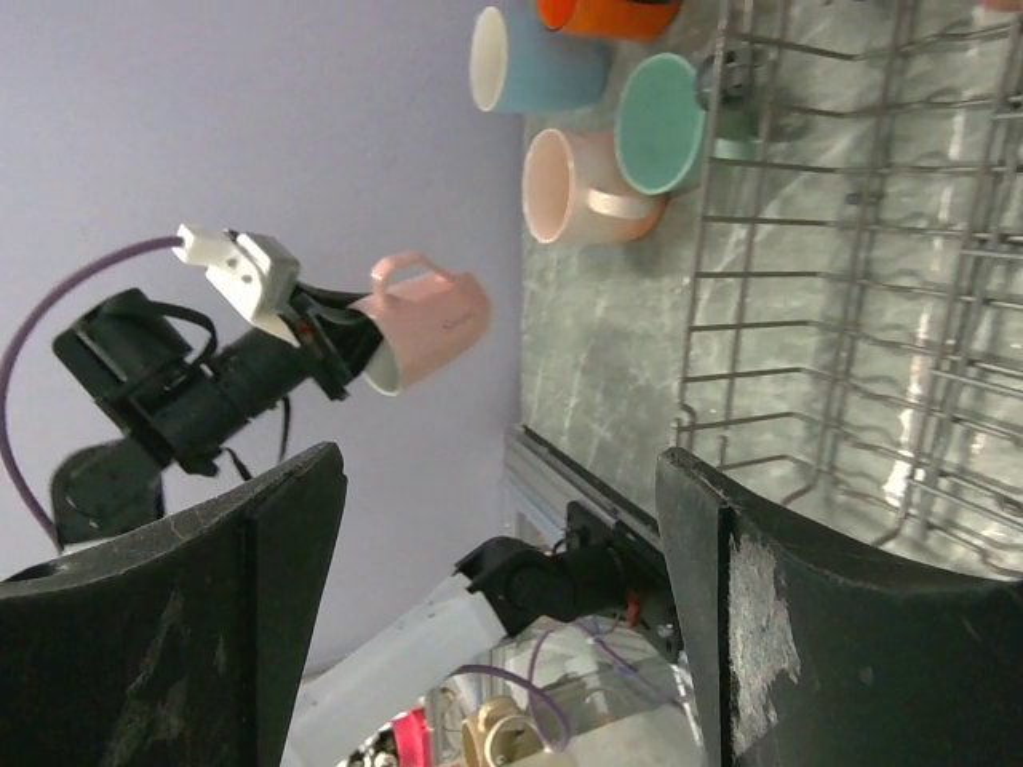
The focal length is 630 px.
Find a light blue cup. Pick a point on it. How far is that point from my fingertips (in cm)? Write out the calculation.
Where the fingertips would meet: pixel (510, 450), depth ≈ 14.9 cm
Light blue cup: pixel (536, 64), depth ≈ 51.8 cm
Ahead = object depth - fingertip depth = 51.8 - 14.9 = 36.9 cm
Right of the fingertips ≈ 1.4 cm
Down from the fingertips ≈ -27.7 cm
Straight-line distance = sqrt(ahead^2 + right^2 + down^2) = sqrt(36.9^2 + 1.4^2 + (-27.7)^2) = 46.2 cm
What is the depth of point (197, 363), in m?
0.454
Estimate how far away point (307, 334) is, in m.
0.452
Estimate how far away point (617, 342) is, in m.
0.584
